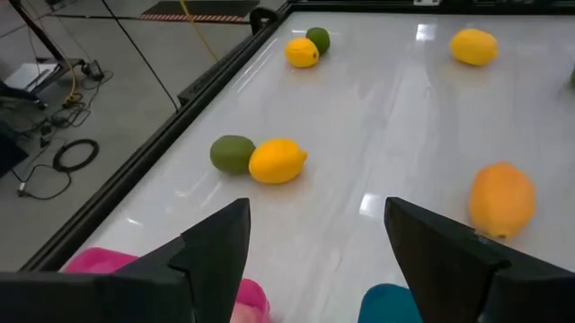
Q1. The green fruit at (x=232, y=149): how wide?
A1. ~4.9 centimeters

Q2. Which one is less deep in the scene, the green fruit at (x=232, y=149) or the orange fruit at (x=501, y=196)?
A2. the orange fruit

Q3. Measure how far the green fruit at (x=232, y=149) and the orange fruit at (x=501, y=196) are from each other.
A3. ~28.5 centimeters

Q4. Sanity check: how long is the orange fruit at (x=501, y=196) really?
A4. ~7.4 centimeters

